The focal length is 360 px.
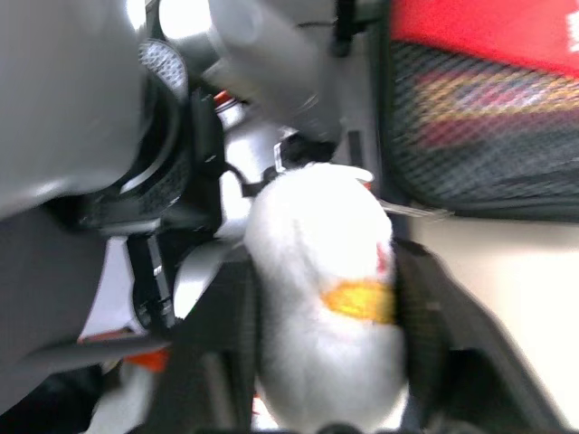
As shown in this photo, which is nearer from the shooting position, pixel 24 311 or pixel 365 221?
pixel 365 221

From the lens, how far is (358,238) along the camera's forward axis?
0.08 meters

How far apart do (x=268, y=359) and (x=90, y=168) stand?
6.7 centimetres

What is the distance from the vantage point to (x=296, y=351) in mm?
73

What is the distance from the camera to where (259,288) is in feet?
0.26

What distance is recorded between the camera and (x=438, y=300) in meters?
0.07

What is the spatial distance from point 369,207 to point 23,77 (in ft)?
0.24

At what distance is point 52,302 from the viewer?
149mm

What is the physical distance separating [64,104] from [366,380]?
0.08 meters

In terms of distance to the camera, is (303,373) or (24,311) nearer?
(303,373)

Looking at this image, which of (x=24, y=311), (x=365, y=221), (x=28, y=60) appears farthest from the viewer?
(x=24, y=311)

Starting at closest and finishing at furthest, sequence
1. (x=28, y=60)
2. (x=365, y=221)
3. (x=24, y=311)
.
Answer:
(x=28, y=60) → (x=365, y=221) → (x=24, y=311)

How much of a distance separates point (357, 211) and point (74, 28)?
6.8 centimetres

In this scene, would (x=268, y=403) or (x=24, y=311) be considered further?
(x=24, y=311)

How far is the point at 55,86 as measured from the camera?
0.222 feet

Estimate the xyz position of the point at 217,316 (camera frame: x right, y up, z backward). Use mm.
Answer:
(-13, -19, -66)

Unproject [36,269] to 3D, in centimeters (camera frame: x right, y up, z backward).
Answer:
(-9.5, -2.0, -13.5)

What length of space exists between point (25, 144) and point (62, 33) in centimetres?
2.2

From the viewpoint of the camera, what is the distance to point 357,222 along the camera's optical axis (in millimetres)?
81

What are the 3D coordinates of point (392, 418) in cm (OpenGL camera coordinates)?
(2.1, -4.0, -7.1)

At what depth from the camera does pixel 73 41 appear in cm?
6.8

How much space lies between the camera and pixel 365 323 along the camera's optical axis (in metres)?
0.07
